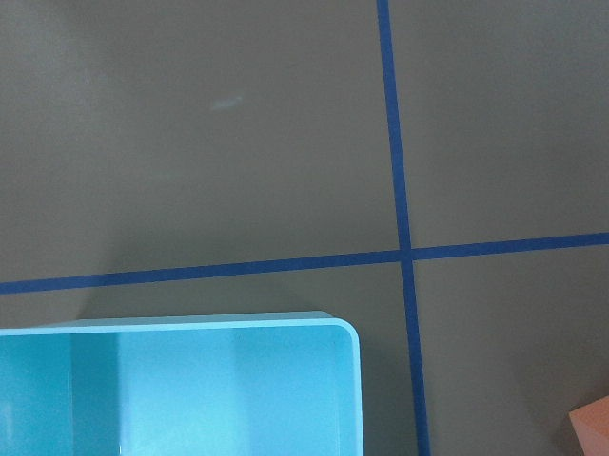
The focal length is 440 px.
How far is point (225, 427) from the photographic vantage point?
37.2cm

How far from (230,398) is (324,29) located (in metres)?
0.327

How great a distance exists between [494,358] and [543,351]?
0.043 m

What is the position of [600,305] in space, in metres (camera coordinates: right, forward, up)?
(0.255, 0.378, -0.065)

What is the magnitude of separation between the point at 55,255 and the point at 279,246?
19.4cm

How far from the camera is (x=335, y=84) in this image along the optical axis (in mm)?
384

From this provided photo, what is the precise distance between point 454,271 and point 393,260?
0.174 feet

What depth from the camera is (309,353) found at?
14.75 inches

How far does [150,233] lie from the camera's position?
1.252ft

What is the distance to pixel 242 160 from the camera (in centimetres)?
38.2

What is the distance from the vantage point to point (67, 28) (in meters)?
0.388

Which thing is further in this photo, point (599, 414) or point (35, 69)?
point (35, 69)

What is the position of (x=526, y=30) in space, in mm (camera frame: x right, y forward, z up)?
(194, 384, 174)

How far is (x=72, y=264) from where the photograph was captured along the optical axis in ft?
1.254

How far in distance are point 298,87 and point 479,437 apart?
33.9 centimetres

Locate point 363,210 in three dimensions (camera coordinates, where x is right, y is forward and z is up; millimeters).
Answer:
(51, 381, 17)

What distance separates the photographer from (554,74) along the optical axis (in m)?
0.383

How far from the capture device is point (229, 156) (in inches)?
15.06

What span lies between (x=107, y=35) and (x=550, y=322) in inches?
18.07
